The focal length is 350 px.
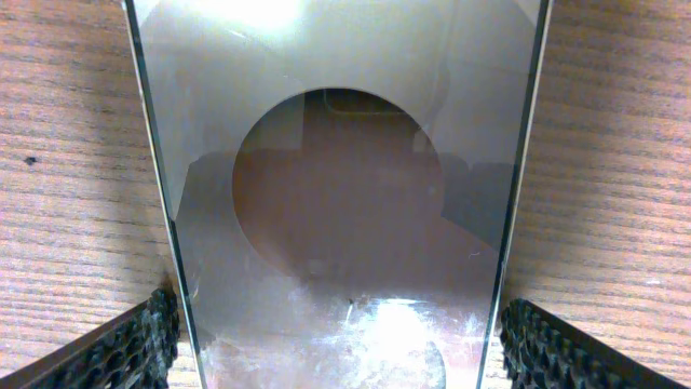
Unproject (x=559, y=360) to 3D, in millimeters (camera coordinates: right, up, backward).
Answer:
(43, -34, -71)

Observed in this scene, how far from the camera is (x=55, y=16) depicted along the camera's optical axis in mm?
72

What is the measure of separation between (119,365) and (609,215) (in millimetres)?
118

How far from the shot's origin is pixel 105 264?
9.1 centimetres

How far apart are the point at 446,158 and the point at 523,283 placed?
43 millimetres

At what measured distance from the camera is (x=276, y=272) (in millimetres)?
91

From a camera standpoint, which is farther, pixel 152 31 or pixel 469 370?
pixel 469 370

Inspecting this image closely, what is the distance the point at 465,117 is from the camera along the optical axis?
7.8 centimetres

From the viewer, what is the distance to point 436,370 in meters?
0.103

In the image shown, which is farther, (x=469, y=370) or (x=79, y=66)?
(x=469, y=370)

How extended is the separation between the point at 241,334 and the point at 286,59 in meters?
0.073

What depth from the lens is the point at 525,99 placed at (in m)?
0.078

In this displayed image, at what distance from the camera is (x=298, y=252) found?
8.9cm

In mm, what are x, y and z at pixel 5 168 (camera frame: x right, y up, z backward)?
(-81, 6, -82)

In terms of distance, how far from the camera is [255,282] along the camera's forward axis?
0.092 metres

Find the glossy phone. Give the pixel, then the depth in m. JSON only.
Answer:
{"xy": [346, 195], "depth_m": 0.084}

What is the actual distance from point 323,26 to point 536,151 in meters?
0.056
